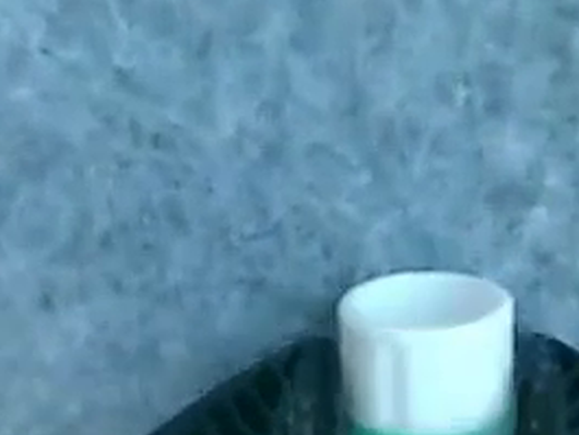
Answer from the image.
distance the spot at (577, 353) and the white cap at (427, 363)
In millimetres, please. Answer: It comes to 24 millimetres.
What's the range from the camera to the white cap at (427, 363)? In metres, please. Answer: 0.105 metres from the camera.
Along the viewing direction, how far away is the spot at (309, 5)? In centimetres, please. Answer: Estimated at 11.5 centimetres.
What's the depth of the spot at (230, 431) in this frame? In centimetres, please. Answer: Maybe 10.8 centimetres.
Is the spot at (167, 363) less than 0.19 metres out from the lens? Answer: yes
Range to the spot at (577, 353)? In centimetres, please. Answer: The depth is 11.8 centimetres.
